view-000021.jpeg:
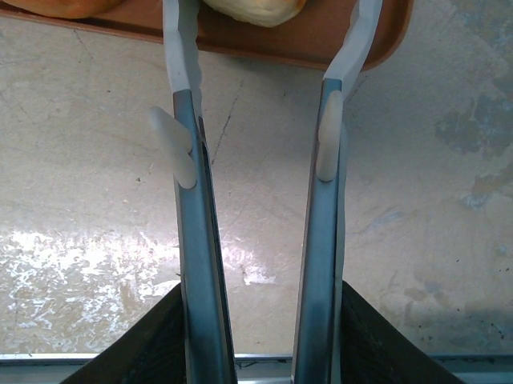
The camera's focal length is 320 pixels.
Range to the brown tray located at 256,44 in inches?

approximately 6.8 in

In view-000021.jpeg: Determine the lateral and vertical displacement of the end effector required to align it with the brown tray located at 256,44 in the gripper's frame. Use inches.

left by 0.1 in, up by 2.5 in

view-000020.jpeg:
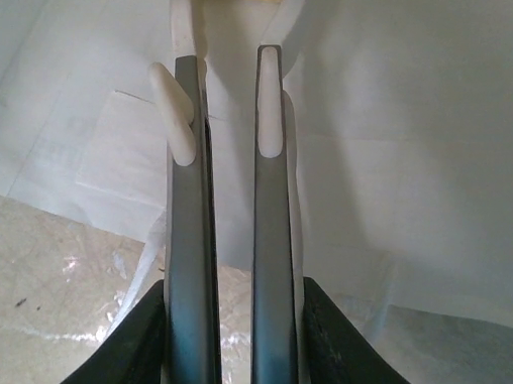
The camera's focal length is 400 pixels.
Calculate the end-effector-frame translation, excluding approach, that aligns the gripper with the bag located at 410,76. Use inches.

right by 3.4 in, up by 0.9 in

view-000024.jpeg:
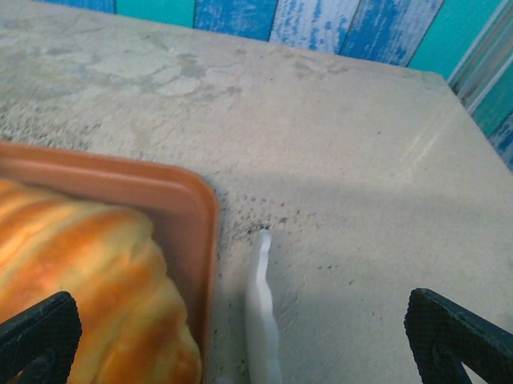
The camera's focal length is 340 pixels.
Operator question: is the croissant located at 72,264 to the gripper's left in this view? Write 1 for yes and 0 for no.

1

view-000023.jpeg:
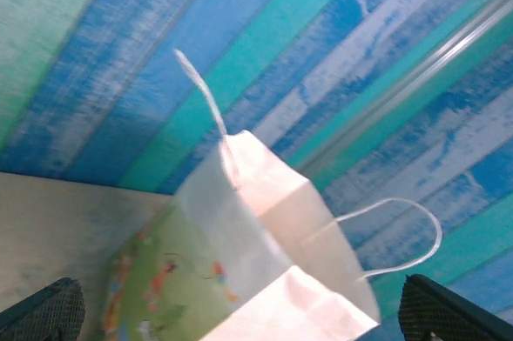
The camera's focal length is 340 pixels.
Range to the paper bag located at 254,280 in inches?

approximately 9.6 in

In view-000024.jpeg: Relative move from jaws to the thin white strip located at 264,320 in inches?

right by 0.4 in, down by 1.7 in, forward by 1.3 in

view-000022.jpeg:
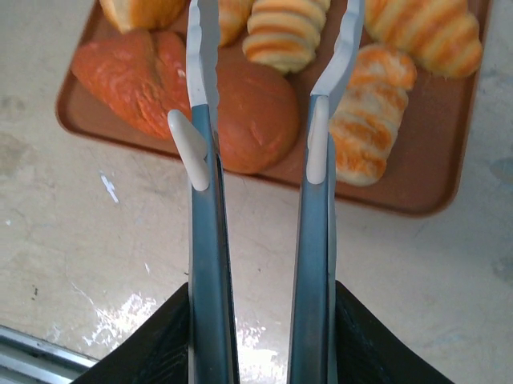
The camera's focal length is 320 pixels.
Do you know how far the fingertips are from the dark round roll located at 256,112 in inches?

approximately 6.9 in

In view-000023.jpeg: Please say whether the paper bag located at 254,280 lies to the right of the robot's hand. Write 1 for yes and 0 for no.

1

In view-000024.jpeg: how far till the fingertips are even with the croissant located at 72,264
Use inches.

approximately 1.1 in

